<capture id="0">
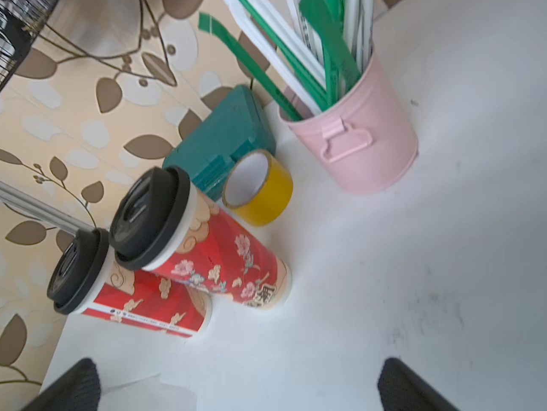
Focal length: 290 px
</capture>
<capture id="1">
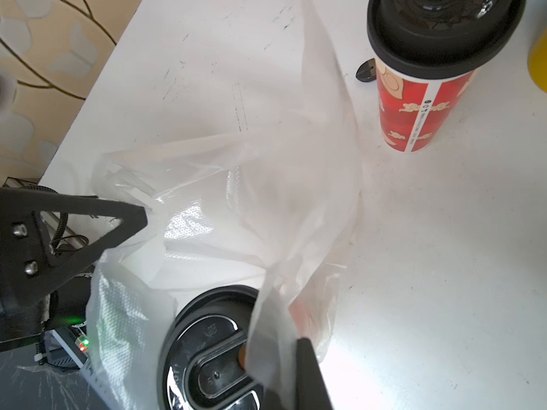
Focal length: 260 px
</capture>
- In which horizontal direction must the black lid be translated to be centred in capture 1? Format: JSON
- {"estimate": "left"}
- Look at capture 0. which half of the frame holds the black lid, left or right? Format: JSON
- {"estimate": "left"}
